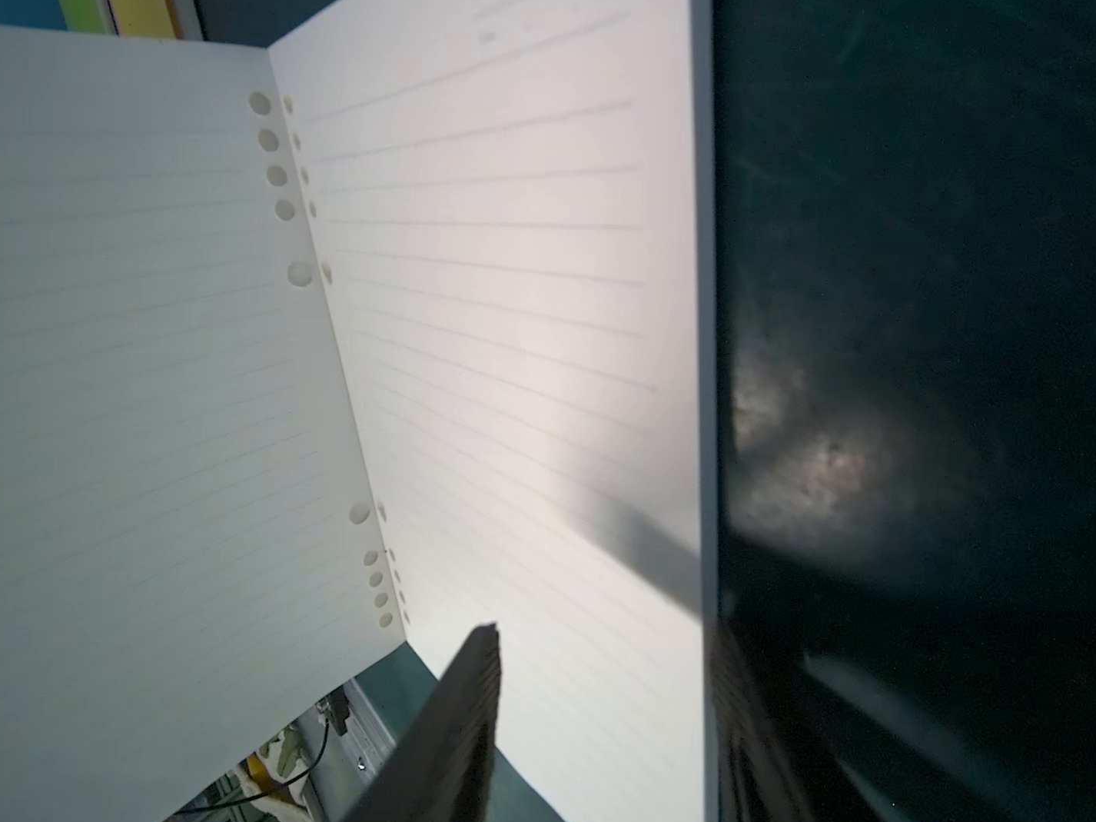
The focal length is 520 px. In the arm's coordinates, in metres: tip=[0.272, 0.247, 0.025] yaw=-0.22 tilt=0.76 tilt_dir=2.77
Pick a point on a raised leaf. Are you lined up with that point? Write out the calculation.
Raised leaf: pixel (79, 335)
Going straight down, the gripper lands at: (644, 626)
Gap right in the image ≈ -0.128 m
Gap up in the image ≈ 0.045 m
Image right, in the arm's axes = (cos(yaw), sin(yaw)) = (cos(-0.22), sin(-0.22)) = (0.976, -0.218)
Image up, in the arm's axes = (-sin(yaw), cos(yaw)) = (0.218, 0.976)
Move = gap right × image right + gap up × image up = -0.128 × (0.976, -0.218) + 0.045 × (0.218, 0.976) = (-0.115, 0.072) m
Goal = tip + move = (0.272, 0.247) + (-0.115, 0.072) = (0.157, 0.319) m
Distance to move = √((-0.115)² + 0.072²) = 0.136 m
Lined up (within 0.02 m)? 0.136 ≥ 0.02, so no
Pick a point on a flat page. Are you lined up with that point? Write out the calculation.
Flat page: pixel (535, 335)
Going straight down, the gripper lands at: (644, 626)
Gap right in the image ≈ -0.029 m
Gap up in the image ≈ 0.052 m
Image right, in the arm's axes = (cos(yaw), sin(yaw)) = (cos(-0.22), sin(-0.22)) = (0.976, -0.218)
Image up, in the arm's axes = (-sin(yaw), cos(yaw)) = (0.218, 0.976)
Move = gap right × image right + gap up × image up = -0.029 × (0.976, -0.218) + 0.052 × (0.218, 0.976) = (-0.017, 0.057) m
Goal = tip + move = (0.272, 0.247) + (-0.017, 0.057) = (0.255, 0.304) m
Distance to move = √((-0.017)² + 0.057²) = 0.059 m
Lined up (within 0.02 m)? 0.059 ≥ 0.02, so no
